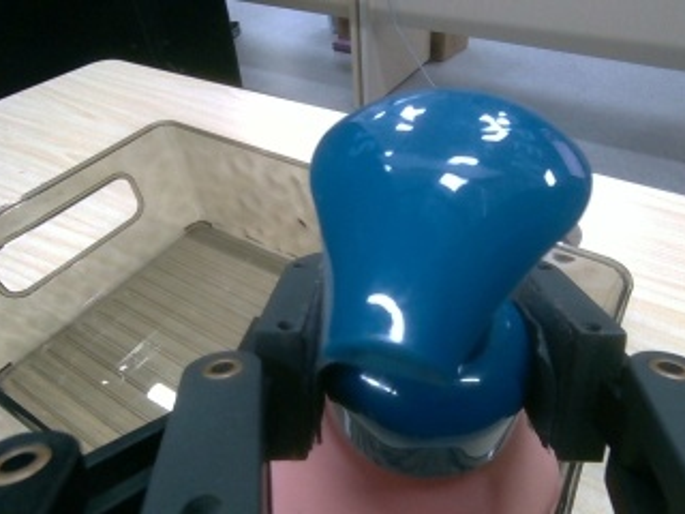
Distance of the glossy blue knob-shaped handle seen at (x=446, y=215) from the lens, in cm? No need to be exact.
~6 cm
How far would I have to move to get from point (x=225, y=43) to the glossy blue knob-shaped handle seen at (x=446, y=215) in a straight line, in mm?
~1442 mm
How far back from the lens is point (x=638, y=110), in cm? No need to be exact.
~174 cm
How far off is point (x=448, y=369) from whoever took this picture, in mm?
~65 mm
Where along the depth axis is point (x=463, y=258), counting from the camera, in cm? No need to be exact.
~6 cm
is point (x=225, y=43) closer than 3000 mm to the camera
yes
